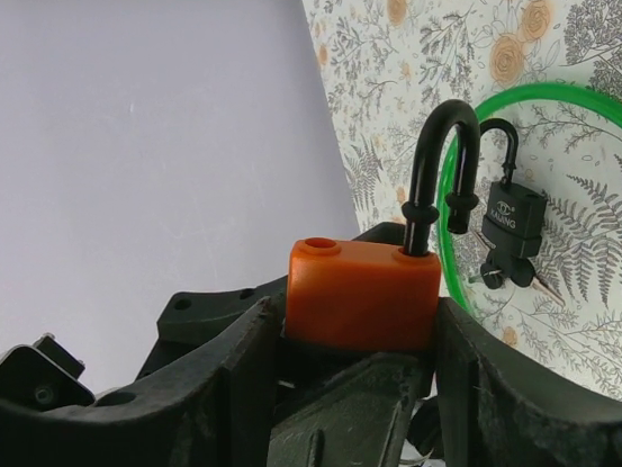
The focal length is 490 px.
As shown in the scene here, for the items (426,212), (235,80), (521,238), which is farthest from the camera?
(235,80)

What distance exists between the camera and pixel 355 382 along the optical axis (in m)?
0.124

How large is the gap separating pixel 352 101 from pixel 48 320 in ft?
1.668

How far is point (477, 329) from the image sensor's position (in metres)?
0.111

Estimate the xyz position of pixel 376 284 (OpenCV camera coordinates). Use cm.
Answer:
(1.7, 1.3, 12.7)

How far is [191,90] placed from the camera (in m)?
0.790

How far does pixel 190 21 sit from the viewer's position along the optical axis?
80.4 cm

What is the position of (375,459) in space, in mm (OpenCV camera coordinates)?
(18, 64, 134)

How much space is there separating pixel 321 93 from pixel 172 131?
0.839ft

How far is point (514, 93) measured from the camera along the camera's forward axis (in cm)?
36.7

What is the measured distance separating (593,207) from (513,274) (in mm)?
95

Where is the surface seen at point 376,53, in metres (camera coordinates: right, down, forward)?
(0.079, -0.214, 0.580)

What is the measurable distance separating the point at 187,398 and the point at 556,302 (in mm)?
380

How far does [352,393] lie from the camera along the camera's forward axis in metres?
0.126

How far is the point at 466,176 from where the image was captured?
140mm

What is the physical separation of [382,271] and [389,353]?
0.076ft

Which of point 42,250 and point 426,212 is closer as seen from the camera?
point 426,212

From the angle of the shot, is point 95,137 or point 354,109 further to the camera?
point 95,137

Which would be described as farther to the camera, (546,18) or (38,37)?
(38,37)

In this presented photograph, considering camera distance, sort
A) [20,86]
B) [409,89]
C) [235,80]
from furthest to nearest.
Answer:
[235,80] > [20,86] > [409,89]

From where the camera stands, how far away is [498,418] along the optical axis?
0.070 meters

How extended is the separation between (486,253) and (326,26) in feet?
1.383

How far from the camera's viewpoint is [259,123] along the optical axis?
813mm
